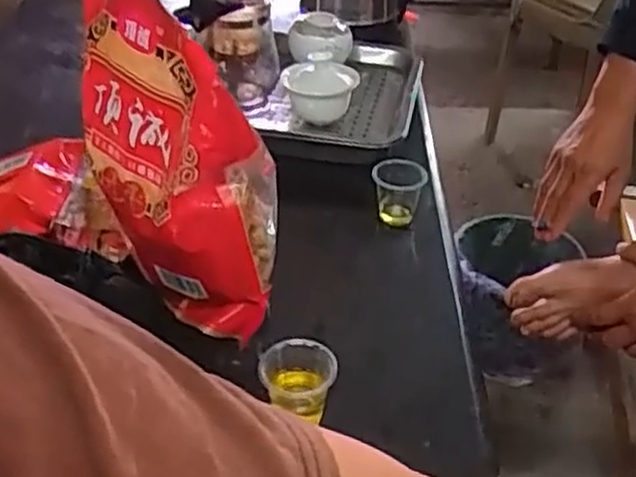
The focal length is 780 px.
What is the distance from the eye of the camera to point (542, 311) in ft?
2.857

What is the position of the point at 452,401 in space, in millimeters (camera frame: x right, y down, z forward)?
(99, 119, 567)

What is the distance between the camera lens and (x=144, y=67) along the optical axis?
0.502 meters

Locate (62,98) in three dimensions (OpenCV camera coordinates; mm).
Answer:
(-304, -168, 954)

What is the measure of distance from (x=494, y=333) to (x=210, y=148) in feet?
2.726

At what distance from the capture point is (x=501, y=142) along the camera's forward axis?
6.290 feet

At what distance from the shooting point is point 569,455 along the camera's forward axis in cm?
112.8

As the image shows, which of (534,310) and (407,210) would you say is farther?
(534,310)

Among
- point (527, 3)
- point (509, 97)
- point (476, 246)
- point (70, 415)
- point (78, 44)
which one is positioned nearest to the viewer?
point (70, 415)

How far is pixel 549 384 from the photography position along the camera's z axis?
1.261 m

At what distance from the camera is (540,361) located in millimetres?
1218

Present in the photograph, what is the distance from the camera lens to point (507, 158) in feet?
5.916

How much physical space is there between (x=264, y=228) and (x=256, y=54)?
1.117 ft

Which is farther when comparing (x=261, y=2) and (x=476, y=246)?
(x=476, y=246)

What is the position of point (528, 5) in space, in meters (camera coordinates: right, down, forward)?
(0.419, -0.466, 1.509)

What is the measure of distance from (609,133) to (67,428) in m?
0.798

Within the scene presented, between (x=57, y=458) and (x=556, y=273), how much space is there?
74.2 centimetres

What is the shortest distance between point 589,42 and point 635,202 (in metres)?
0.466

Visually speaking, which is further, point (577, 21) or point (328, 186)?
point (577, 21)

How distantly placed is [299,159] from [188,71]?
348 millimetres

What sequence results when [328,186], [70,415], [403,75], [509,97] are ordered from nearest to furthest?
[70,415]
[328,186]
[403,75]
[509,97]

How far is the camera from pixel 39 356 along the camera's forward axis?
19.9cm

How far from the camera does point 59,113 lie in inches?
37.56
